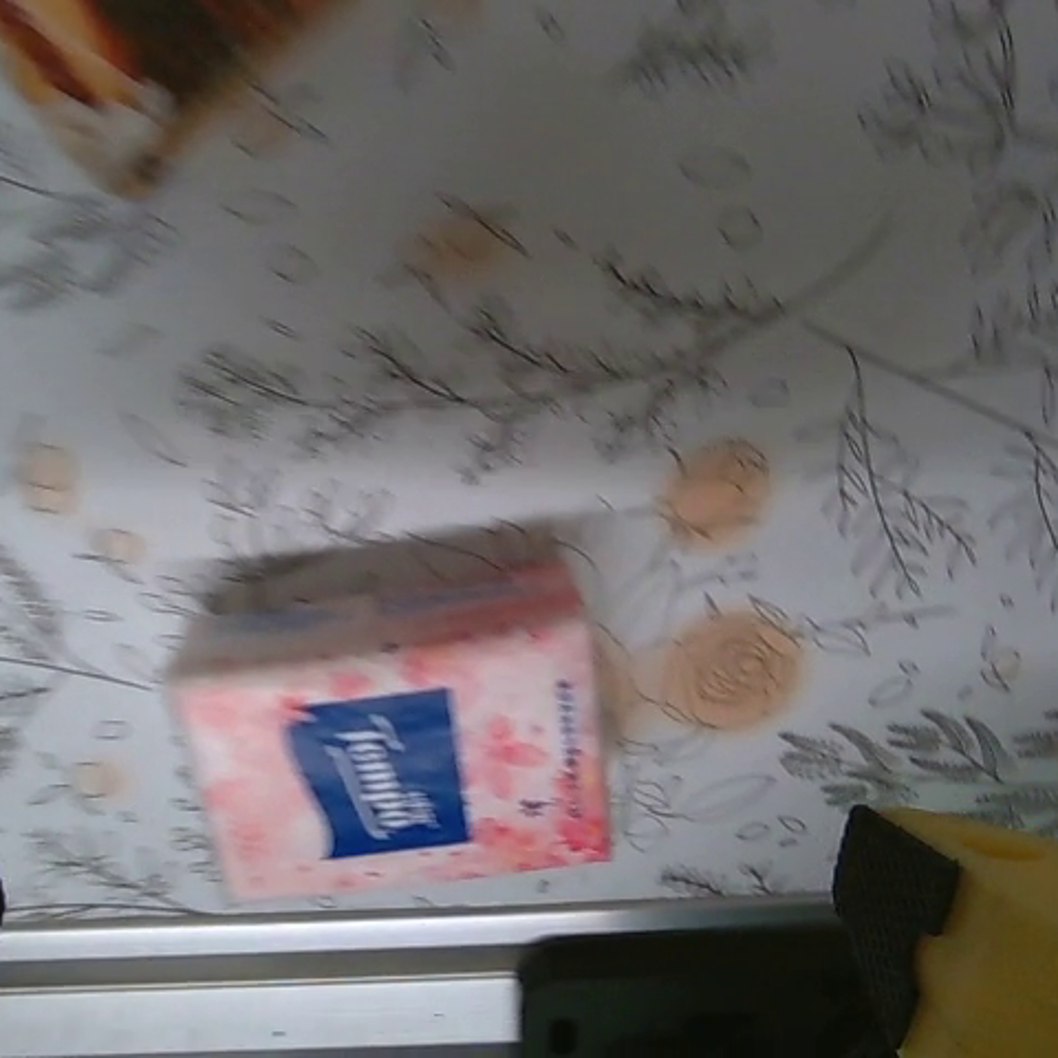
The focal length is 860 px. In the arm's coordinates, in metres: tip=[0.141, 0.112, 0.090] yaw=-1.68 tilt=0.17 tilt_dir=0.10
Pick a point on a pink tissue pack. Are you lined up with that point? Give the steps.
Pink tissue pack: at (395, 748)
Spot straight below the gripper: (422, 650)
Error right in the image ≈ -0.005 m
Error up in the image ≈ -0.019 m
Image right, in the arm's axes = (cos(yaw), sin(yaw)) = (cos(-1.68), sin(-1.68)) = (-0.109, -0.994)
Image up, in the arm's axes = (-sin(yaw), cos(yaw)) = (0.994, -0.109)
Move = error right × image right + error up × image up = -0.005 × (-0.109, -0.994) + (-0.019) × (0.994, -0.109) = (-0.018, 0.007) m
Goal = tip + move = (0.141, 0.112) + (-0.018, 0.007) = (0.123, 0.119) m
Length of the move = √((-0.018)² + 0.007²) = 0.019 m
Lined up (within 0.02 m)? 0.019 < 0.02, so yes
